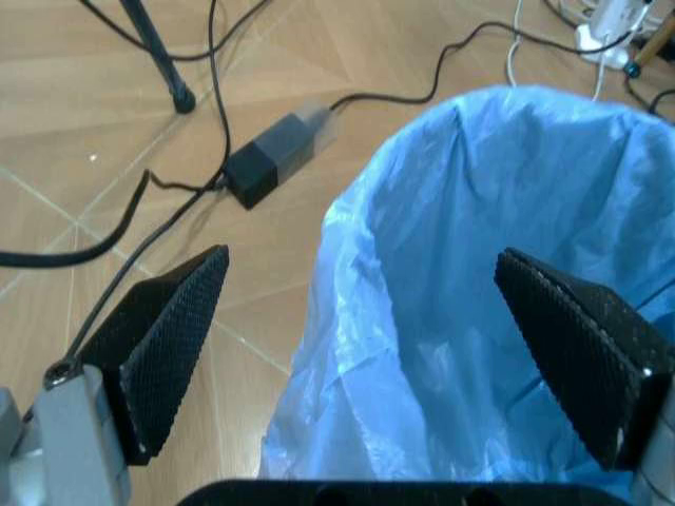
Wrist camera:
<question>which one closer to camera, the point at x=572, y=31 or the point at x=569, y=232?</question>
<answer>point at x=569, y=232</answer>
<question>Does the point at x=496, y=391 appear deeper in the image than the point at x=632, y=38? (yes/no)</question>
<answer>no</answer>
<question>For this photo, is the point at x=334, y=284 or the point at x=658, y=179 closer to the camera?</question>
<answer>point at x=334, y=284</answer>
<question>How far back from the lens is the point at x=242, y=324 (inches)? Number only.</question>
<answer>14.5</answer>
<question>Any idea how far the point at x=572, y=31 is from the point at x=632, y=38 (inches)? Number only.</question>
<answer>4.4</answer>
<question>What's the straight distance from the point at x=496, y=391 over to the point at x=334, y=284 (inches)? Number only.</question>
<answer>10.3</answer>
